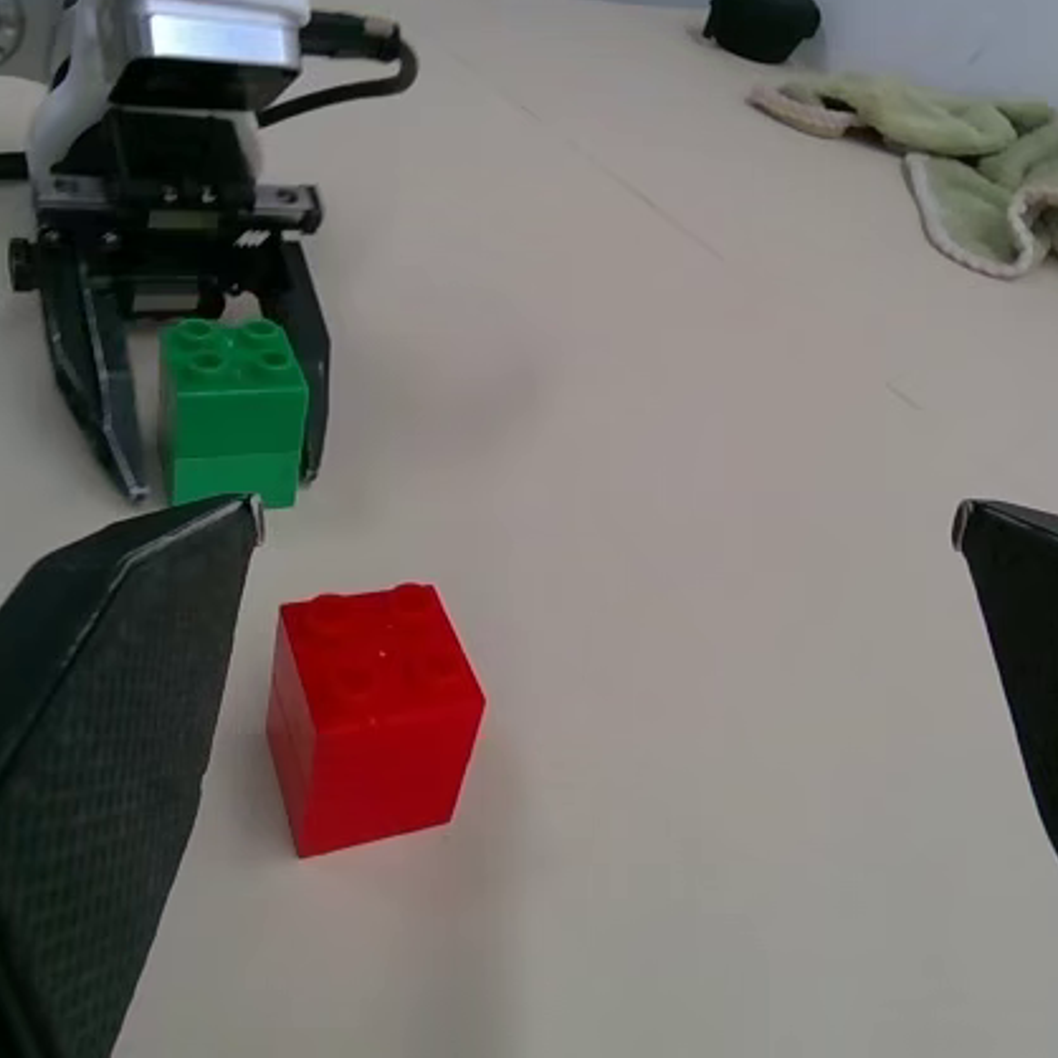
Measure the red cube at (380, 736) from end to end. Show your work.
Actual size ≈ 4.7 cm
Endpoints: (345, 596), (405, 835)
Apparent size = √((405 - 345)² + (835 - 596)²) = 246 px
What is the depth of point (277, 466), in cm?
25.1
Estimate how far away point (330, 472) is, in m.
0.276
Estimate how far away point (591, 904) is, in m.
0.190
